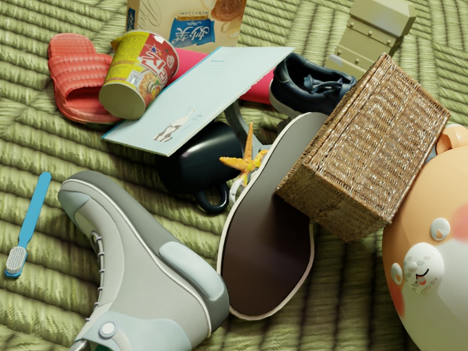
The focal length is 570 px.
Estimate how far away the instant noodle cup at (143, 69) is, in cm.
83.6
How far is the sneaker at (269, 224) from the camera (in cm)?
73.8
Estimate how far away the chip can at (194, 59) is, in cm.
97.0
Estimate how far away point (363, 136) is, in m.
0.618
